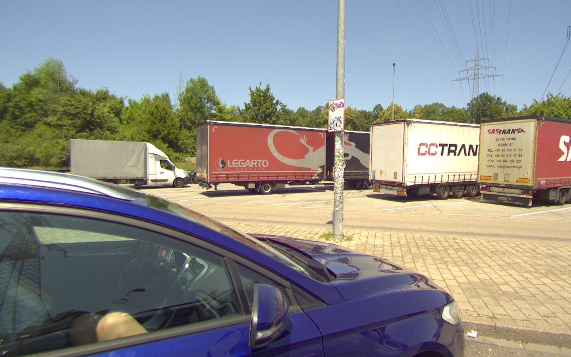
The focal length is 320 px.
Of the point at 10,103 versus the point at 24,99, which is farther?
the point at 24,99

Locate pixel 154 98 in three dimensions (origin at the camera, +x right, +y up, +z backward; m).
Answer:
(-15.37, 9.08, -38.29)

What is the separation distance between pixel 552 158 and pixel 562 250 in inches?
473

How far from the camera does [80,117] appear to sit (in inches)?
1449

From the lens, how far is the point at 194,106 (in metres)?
43.1

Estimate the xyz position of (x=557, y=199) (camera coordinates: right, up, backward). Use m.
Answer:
(13.31, -0.99, -15.29)

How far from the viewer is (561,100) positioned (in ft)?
122

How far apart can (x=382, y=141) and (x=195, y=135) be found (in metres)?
10.7

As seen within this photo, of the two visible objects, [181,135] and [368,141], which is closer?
[368,141]

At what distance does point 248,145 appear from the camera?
18.5 meters

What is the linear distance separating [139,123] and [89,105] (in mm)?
5442

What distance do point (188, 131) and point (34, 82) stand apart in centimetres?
2159

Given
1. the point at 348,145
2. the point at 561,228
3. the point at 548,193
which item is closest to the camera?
the point at 561,228

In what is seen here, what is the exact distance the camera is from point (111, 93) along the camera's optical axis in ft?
164

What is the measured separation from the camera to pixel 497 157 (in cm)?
1516

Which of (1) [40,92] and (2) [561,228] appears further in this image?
(1) [40,92]

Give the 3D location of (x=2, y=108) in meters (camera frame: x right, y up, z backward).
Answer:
(-33.54, 7.93, -39.30)

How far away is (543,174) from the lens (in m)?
14.5

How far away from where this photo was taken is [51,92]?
41.9m

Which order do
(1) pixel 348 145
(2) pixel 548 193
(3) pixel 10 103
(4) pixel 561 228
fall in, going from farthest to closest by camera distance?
(3) pixel 10 103
(1) pixel 348 145
(2) pixel 548 193
(4) pixel 561 228

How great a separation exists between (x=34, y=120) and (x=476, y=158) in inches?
2001

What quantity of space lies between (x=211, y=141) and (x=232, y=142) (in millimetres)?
1169

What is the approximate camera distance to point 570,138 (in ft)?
50.9
